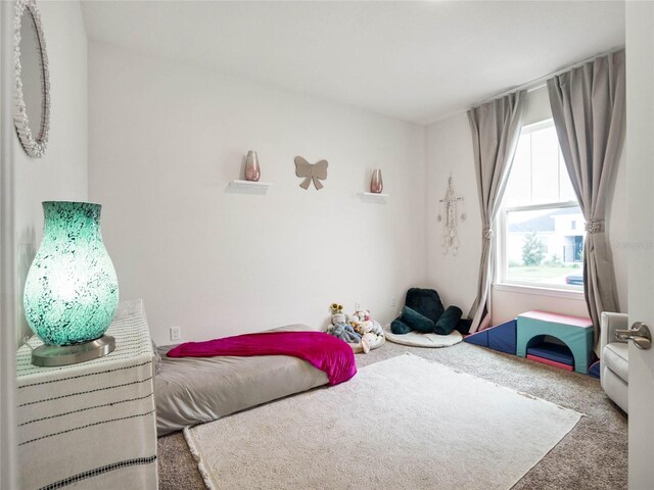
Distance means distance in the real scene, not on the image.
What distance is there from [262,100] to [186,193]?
1.21 meters

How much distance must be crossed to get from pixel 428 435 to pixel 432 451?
0.15 metres

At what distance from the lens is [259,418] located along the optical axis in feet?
7.06

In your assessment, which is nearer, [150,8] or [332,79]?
[150,8]

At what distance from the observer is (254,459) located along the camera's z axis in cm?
174

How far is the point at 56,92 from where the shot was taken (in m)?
1.55

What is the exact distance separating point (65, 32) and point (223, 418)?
239 centimetres

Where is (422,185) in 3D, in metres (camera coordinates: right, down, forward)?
(1.30, -0.82, 4.57)

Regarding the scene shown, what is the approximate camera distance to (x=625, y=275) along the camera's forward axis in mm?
2775

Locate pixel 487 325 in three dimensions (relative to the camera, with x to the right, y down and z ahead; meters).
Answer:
(1.84, 0.92, 3.83)

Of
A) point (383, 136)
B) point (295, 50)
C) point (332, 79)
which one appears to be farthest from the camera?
point (383, 136)

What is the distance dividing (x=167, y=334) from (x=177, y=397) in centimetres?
98

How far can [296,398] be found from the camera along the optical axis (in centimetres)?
241

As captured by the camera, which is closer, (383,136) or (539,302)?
(539,302)

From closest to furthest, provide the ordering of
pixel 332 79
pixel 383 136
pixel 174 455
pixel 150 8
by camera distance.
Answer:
pixel 174 455
pixel 150 8
pixel 332 79
pixel 383 136

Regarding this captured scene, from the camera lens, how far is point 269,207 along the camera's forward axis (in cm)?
336

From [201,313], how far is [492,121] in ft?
11.9

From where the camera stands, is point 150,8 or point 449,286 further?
point 449,286

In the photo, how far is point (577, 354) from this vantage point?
2828 mm

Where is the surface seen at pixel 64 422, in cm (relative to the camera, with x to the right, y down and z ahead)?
(-66, 44, 84)

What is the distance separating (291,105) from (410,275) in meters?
2.56

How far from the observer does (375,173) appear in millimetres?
4008

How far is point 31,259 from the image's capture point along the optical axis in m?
1.12
